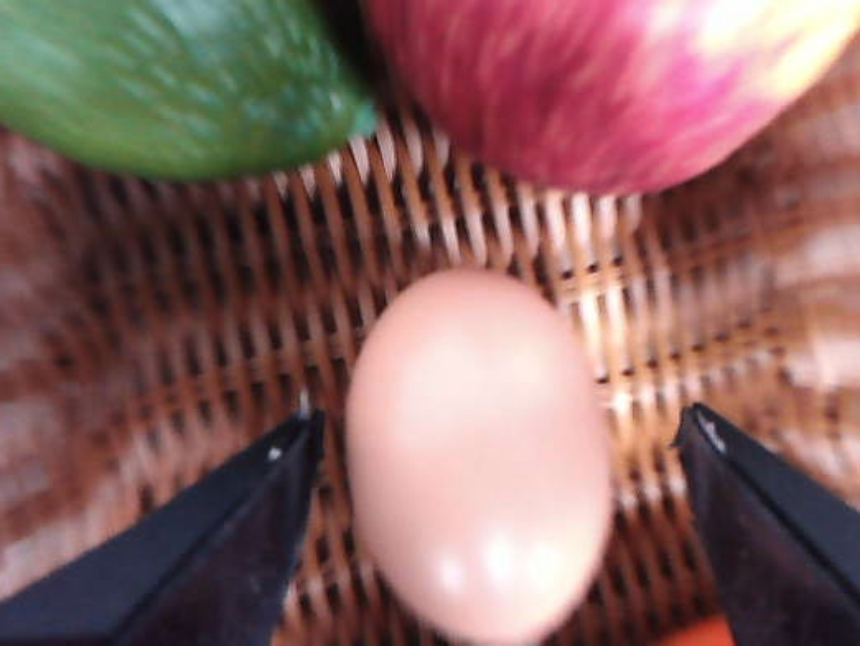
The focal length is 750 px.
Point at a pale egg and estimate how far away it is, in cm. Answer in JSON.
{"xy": [480, 457], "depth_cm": 11.0}
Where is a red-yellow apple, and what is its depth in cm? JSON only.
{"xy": [620, 4], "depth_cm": 7.9}
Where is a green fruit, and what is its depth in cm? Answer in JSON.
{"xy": [144, 12], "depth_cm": 9.5}
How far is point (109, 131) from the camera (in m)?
0.101
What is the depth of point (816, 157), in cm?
13.9
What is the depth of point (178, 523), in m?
0.088
